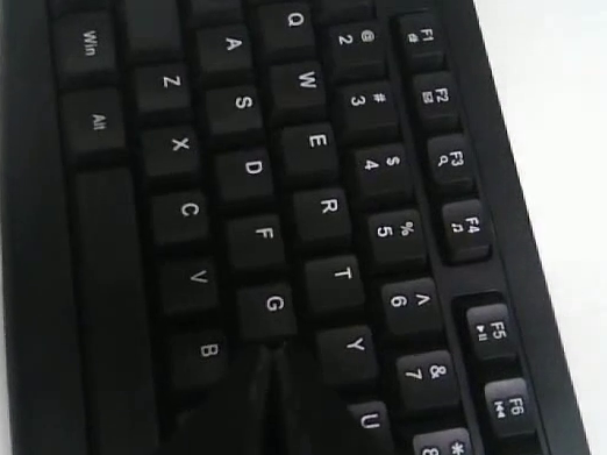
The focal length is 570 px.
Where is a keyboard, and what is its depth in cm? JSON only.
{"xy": [243, 173], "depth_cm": 15.7}
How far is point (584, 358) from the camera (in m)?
0.171
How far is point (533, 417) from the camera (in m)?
0.146
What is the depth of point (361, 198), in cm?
15.7
